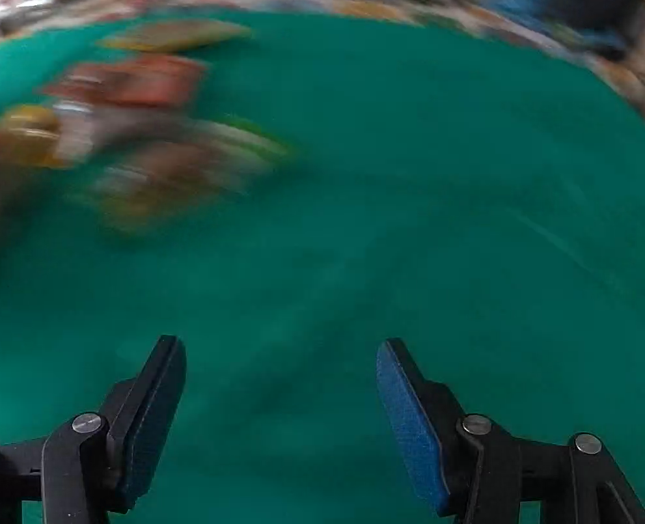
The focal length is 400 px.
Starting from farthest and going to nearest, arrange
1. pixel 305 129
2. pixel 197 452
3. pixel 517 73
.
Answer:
pixel 517 73
pixel 305 129
pixel 197 452

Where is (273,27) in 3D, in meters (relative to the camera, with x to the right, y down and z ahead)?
(-0.054, -0.285, 0.430)

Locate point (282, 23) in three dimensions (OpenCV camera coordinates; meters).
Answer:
(-0.044, -0.300, 0.441)

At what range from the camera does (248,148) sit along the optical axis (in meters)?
0.239

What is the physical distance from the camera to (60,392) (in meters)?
0.144

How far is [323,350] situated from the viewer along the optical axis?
6.77 inches

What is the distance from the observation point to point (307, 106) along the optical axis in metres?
0.302

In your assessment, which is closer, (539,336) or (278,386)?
(278,386)

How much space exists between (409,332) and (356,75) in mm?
264

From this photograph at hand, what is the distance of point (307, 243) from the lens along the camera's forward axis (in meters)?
0.210

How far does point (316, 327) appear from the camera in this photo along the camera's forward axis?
179 mm

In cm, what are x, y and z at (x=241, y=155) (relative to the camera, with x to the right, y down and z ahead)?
(-4.8, -6.4, 23.4)

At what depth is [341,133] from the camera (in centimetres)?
27.8

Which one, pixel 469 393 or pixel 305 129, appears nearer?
pixel 469 393

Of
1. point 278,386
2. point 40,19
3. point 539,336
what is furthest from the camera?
point 40,19

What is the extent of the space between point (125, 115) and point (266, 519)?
0.873ft

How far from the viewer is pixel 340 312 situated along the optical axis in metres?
0.185

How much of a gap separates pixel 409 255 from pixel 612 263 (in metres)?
0.149

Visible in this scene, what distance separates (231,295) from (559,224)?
212 mm

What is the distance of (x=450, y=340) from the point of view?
7.02 inches

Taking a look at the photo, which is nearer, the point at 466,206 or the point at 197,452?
the point at 197,452

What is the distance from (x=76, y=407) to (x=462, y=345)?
174 millimetres

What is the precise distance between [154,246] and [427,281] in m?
0.143
